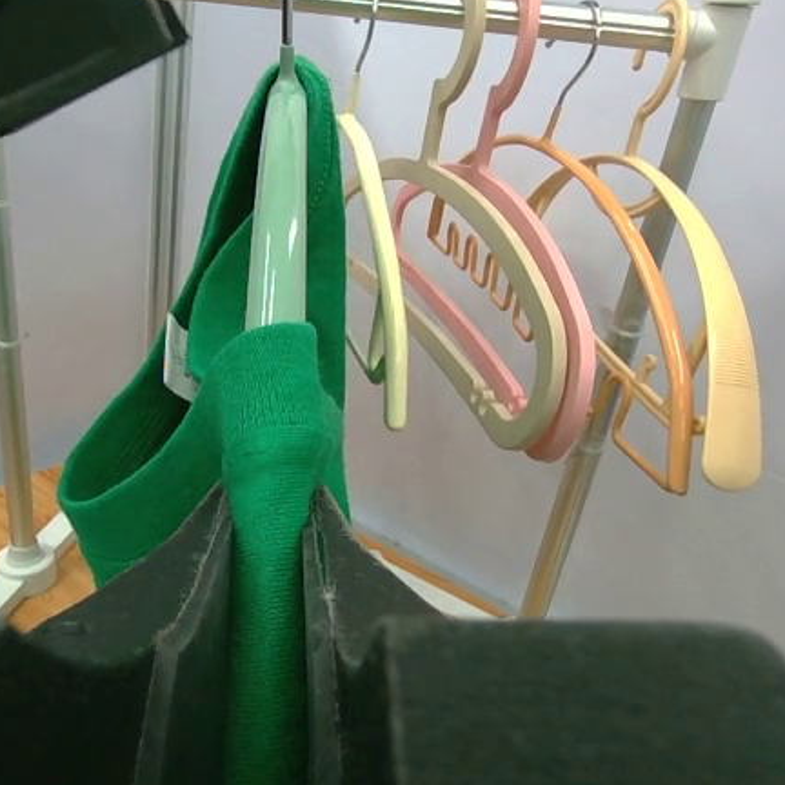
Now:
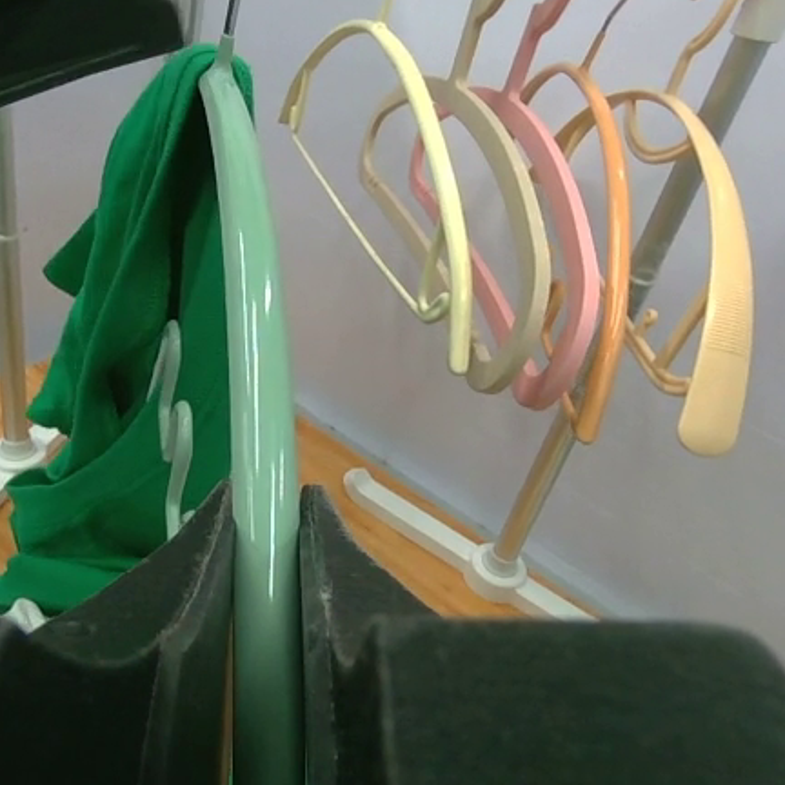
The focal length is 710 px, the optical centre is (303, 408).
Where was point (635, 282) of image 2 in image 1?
[623, 335]
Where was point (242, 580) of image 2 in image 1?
moved
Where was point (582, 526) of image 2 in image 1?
[606, 591]
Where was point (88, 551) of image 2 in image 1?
hidden
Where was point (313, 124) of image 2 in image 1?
hidden
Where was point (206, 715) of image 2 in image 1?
on the gripper
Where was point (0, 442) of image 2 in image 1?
[8, 549]
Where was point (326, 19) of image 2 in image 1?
hidden
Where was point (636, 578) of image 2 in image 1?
hidden
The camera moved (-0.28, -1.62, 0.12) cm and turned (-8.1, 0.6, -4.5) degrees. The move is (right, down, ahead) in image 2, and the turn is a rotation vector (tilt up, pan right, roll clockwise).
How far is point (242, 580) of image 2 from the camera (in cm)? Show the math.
In image 1: it moved, so can't triangulate
Depth: about 11.1 cm
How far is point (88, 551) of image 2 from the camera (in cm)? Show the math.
In image 1: hidden, so can't triangulate
Depth: about 33.9 cm
